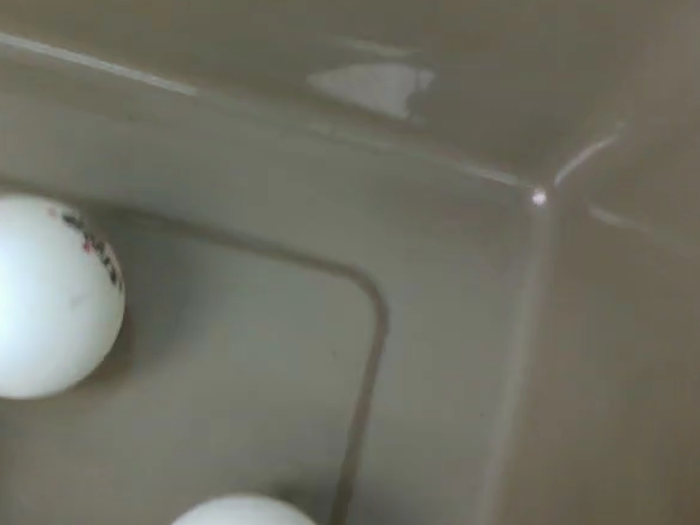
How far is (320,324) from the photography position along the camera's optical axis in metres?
0.243

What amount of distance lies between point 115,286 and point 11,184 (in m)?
0.044

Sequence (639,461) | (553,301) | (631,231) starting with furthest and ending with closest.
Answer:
1. (553,301)
2. (631,231)
3. (639,461)

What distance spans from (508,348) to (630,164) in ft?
0.156

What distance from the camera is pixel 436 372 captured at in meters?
0.245

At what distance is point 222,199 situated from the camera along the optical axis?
24.8 centimetres

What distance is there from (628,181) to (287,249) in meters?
0.073

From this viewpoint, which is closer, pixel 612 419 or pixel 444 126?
pixel 612 419

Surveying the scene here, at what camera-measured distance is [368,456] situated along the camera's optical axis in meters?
0.238

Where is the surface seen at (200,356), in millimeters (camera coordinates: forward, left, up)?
(237, 33, -21)

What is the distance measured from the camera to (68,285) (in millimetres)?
205

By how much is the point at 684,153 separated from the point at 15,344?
0.132 meters

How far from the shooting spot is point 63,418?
0.228m

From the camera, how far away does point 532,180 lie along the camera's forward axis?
0.259 m

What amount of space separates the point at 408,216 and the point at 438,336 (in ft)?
0.094

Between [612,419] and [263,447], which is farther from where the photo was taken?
[263,447]

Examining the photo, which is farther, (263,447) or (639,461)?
(263,447)

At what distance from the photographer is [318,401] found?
0.783ft

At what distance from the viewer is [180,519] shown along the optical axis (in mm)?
209

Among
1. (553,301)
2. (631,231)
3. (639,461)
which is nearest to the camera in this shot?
(639,461)

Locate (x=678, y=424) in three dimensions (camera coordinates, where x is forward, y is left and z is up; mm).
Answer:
(192, -56, -28)

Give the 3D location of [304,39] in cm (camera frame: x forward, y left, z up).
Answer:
(23.6, 1.0, 4.7)

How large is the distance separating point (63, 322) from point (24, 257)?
0.014 m
